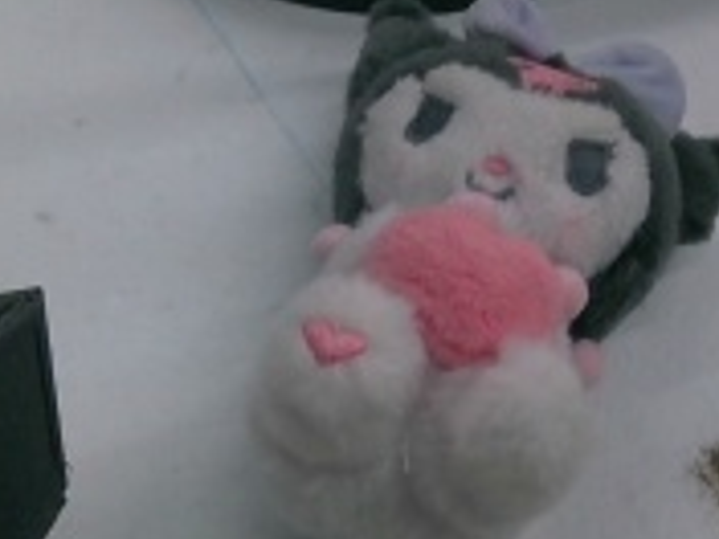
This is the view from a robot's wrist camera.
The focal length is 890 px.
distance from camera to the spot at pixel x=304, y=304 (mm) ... 123
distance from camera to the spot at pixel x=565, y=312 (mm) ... 137
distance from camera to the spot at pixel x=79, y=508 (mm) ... 154
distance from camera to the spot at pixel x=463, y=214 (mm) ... 132
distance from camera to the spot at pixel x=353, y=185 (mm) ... 161
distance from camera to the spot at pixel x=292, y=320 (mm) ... 122
